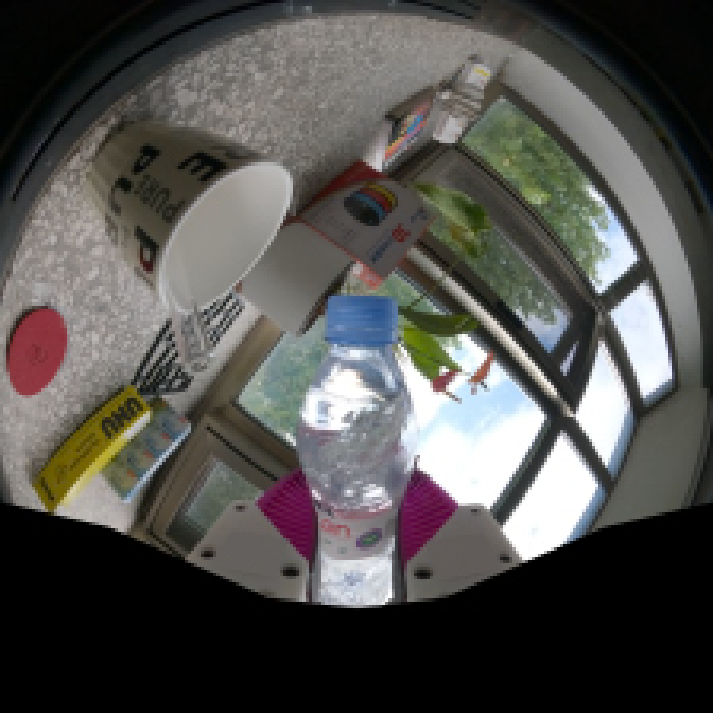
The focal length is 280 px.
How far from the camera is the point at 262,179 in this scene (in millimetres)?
113

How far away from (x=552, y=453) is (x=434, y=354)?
2.977 feet

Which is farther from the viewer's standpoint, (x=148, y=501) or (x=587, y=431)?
(x=587, y=431)

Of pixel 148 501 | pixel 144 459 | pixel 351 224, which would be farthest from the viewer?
pixel 148 501

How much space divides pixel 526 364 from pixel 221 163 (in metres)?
1.019

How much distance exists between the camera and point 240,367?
0.743m

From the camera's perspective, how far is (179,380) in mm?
475

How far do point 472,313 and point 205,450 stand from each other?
913mm

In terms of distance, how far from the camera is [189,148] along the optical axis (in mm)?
76

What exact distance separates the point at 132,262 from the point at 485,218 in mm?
589

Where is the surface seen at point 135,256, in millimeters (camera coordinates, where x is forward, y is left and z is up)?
(84, 96, 43)

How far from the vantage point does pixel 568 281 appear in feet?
3.180

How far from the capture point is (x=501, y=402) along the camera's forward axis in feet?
2.993

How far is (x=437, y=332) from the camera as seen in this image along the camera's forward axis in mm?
439

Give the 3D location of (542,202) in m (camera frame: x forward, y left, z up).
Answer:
(0.881, -0.829, 0.685)

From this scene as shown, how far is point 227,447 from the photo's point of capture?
2.156 feet

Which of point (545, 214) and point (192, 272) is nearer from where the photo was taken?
point (192, 272)

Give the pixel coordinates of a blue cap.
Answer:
[361, 319]
